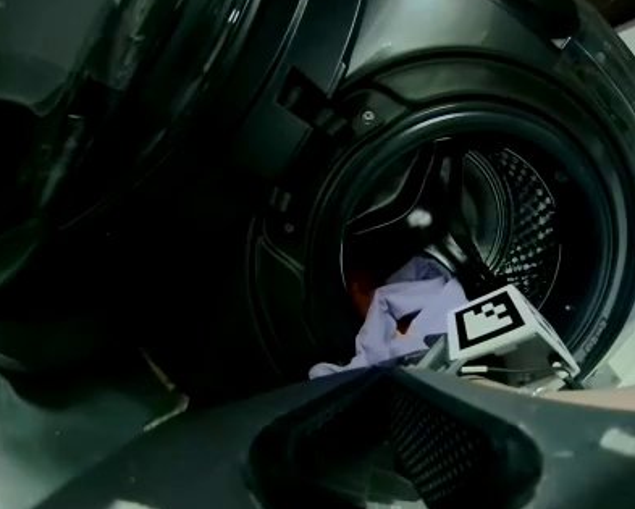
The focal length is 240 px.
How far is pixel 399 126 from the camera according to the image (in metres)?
0.201

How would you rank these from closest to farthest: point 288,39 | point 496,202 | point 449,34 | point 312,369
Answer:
point 288,39 → point 449,34 → point 312,369 → point 496,202

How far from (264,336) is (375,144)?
0.806 feet

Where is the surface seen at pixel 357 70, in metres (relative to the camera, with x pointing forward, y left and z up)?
(0.187, -0.029, 0.166)

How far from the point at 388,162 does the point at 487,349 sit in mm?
182

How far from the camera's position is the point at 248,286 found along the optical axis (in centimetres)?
27.6

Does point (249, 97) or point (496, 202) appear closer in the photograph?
point (249, 97)

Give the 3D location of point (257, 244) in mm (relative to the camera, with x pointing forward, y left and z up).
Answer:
(266, 64, 10)

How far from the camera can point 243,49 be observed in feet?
0.393

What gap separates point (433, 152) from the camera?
569mm

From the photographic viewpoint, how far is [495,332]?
0.134 metres

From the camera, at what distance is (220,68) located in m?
0.122

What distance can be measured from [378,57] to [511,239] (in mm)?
604

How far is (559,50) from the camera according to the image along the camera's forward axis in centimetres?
12.1

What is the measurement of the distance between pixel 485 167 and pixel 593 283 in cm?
46.6

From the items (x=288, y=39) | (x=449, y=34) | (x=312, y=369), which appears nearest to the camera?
(x=288, y=39)

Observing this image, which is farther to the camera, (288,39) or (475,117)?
(475,117)

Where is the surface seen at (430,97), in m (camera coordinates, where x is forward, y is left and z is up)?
(0.184, -0.098, 0.147)

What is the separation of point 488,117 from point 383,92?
0.104 m

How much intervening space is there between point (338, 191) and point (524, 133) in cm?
19.7

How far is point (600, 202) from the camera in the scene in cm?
15.5

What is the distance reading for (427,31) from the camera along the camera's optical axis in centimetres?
16.0
